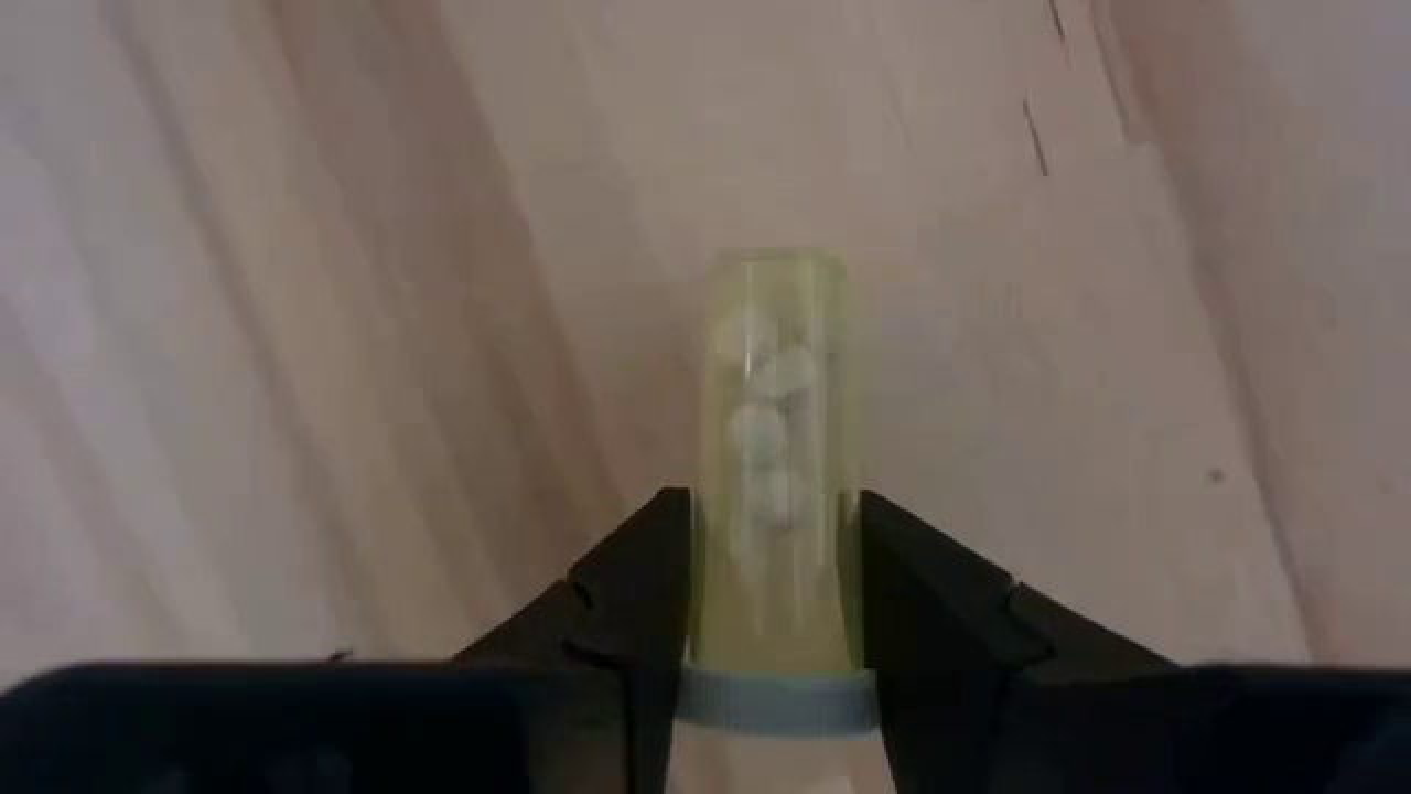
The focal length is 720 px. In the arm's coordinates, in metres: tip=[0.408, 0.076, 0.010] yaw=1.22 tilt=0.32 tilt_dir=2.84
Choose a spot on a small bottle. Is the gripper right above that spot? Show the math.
Small bottle: pixel (772, 475)
Going straight down, the gripper lands at: (776, 528)
Error right in the image ~ -0.002 m
Error up in the image ~ 0.010 m
Image right, in the arm's axes = (cos(yaw), sin(yaw)) = (cos(1.22), sin(1.22)) = (0.344, 0.939)
Image up, in the arm's axes = (-sin(yaw), cos(yaw)) = (-0.939, 0.344)
Move = error right * image right + error up * image up = -0.002 * (0.344, 0.939) + 0.010 * (-0.939, 0.344) = (-0.010, 0.002) m
Target = tip + move = (0.408, 0.076) + (-0.010, 0.002) = (0.398, 0.078) m
Length of the move = sqrt((-0.010)**2 + 0.002**2) = 0.010 m
Lined up (within 0.02 m)? 0.010 < 0.02, so yes
